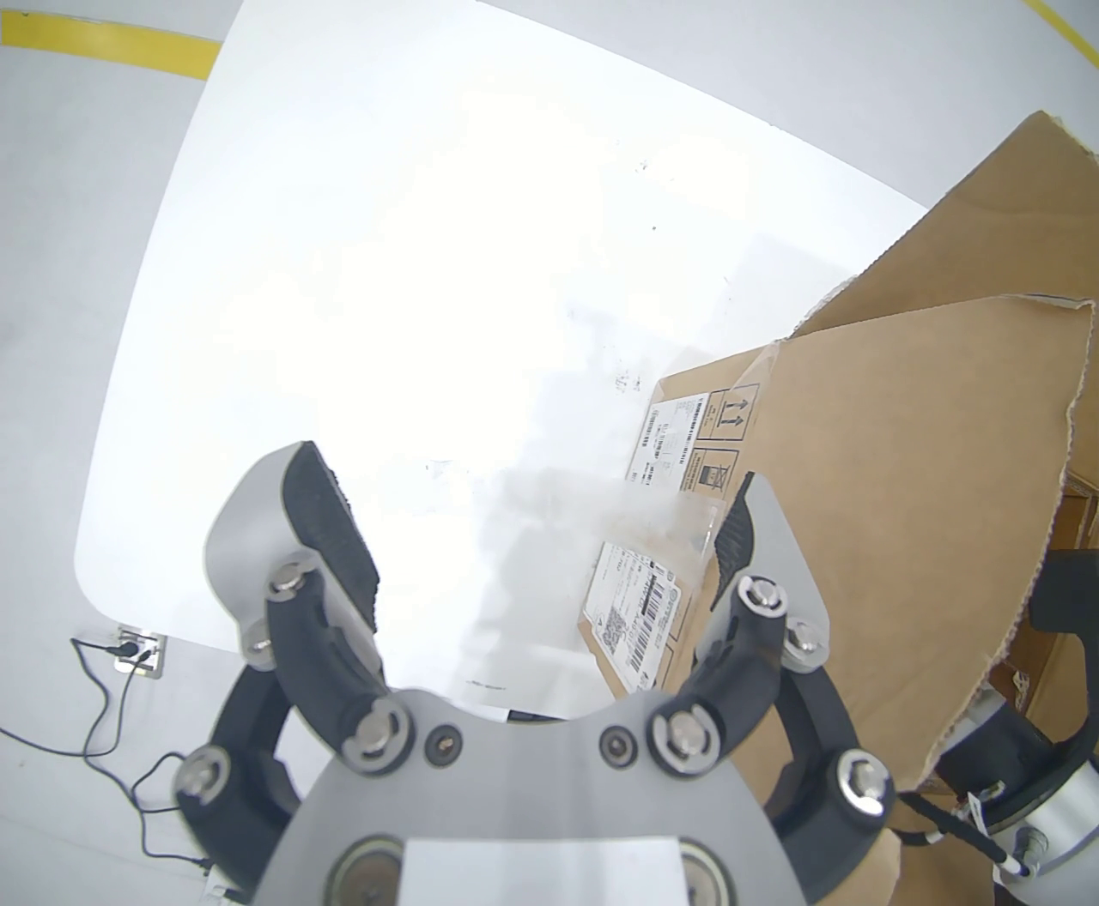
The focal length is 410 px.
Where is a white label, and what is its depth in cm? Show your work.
Position in the image: (631, 602)
Edge pixels: (613, 665), (645, 558)
Size in pixels = sqrt((645 - 613)^2 + (665 - 558)^2) = 112 px
True size ≈ 7.8 cm
Distance = focal length * true size / size in pixels = 410 * 7.8 / 112 = 28.6 cm
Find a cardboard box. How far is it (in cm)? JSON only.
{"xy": [921, 425], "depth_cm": 12.6}
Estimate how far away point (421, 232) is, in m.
0.331
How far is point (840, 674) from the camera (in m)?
0.128
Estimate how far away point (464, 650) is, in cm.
36.0
